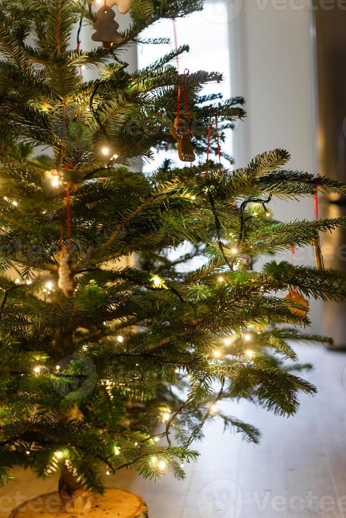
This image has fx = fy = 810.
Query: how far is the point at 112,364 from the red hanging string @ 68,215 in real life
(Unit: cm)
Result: 20.9
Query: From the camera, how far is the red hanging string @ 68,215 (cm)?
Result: 105.9
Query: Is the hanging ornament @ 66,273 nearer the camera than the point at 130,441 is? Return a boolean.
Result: True
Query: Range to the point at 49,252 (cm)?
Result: 116.7
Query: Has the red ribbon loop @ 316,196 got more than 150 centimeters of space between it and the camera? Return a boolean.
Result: False
